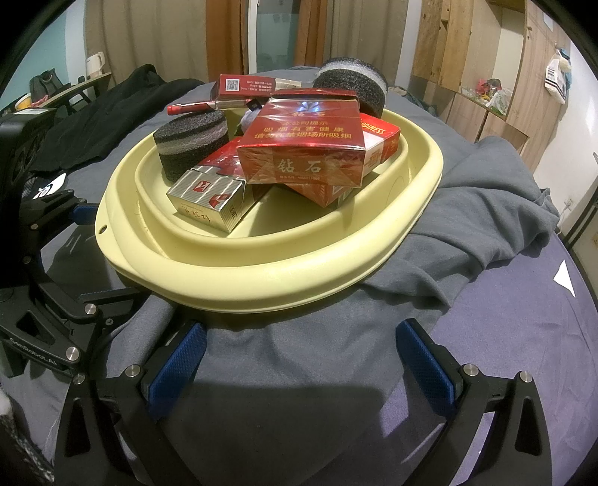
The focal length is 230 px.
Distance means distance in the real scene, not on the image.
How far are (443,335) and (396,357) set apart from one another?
3.4 cm

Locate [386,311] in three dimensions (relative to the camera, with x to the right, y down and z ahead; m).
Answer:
(0.044, 0.026, 0.110)

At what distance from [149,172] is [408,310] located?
0.790ft

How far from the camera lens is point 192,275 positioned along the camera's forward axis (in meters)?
0.081

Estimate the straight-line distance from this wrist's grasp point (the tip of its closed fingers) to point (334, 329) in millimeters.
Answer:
30

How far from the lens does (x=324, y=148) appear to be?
0.284 feet

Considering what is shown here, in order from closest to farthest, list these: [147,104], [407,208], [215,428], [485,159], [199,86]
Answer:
[215,428] → [407,208] → [485,159] → [147,104] → [199,86]

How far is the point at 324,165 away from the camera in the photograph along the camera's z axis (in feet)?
0.305

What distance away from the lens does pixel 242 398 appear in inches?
3.42

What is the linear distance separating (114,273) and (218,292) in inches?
5.40

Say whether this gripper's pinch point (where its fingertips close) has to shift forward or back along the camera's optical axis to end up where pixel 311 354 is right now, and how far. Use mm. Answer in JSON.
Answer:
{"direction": "back", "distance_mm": 31}

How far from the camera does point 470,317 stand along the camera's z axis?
11.1 cm

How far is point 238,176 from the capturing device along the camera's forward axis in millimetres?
143

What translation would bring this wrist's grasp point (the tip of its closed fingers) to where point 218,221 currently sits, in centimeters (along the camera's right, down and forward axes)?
(-5.2, -6.0, 1.1)

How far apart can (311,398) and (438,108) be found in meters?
1.907

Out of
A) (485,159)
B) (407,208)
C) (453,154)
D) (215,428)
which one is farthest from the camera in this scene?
(453,154)

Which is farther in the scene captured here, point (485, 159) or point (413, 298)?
point (485, 159)

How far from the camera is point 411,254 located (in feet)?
0.379

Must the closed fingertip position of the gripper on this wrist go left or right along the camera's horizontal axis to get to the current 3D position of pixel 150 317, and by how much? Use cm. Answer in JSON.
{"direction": "left", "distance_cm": 7.3}

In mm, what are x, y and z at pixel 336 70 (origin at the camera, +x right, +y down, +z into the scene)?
(33, -162, 150)

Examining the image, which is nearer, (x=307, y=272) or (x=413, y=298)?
(x=307, y=272)

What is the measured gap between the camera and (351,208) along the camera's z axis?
0.112 meters

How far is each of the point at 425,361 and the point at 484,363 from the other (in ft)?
0.205

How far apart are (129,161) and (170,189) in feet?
0.298

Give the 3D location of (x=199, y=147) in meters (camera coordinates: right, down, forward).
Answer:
(-0.080, -0.090, 0.161)

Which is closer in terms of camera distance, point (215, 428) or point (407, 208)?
point (215, 428)

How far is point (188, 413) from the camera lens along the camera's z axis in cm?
7.9
